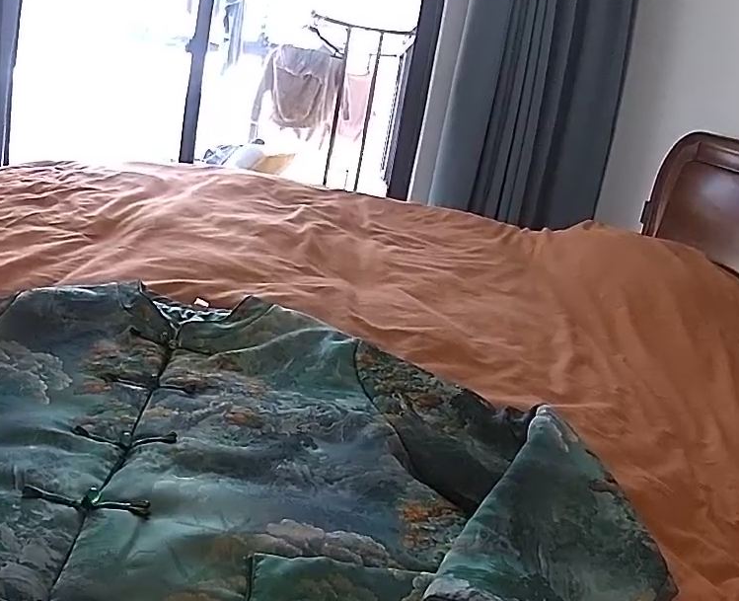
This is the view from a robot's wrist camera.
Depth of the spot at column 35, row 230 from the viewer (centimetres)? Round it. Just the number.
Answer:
87
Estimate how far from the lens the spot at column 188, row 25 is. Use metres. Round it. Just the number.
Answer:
2.55
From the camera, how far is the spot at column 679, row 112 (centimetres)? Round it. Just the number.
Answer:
200
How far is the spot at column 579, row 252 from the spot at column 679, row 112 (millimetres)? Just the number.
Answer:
1066
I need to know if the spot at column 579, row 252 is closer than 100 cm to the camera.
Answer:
no
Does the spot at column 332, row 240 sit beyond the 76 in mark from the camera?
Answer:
no
